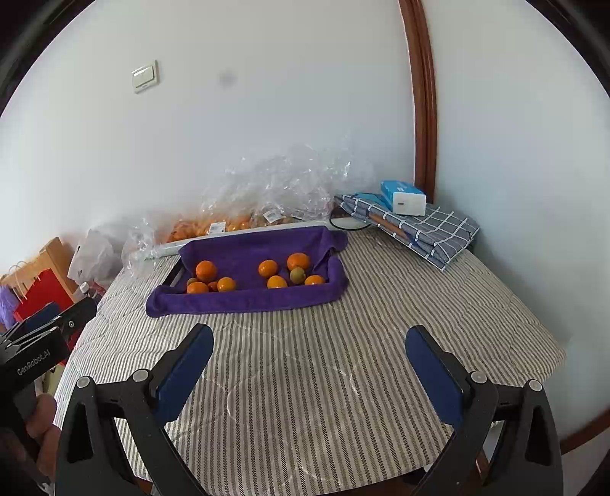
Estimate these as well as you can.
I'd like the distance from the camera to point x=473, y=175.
47.5 centimeters

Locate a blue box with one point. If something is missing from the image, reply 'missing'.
x=404, y=198

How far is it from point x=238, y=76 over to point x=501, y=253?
81.6 centimeters

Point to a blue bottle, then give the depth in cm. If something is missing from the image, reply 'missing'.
missing

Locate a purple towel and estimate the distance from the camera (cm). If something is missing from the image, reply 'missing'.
x=244, y=301, 35.9 centimeters

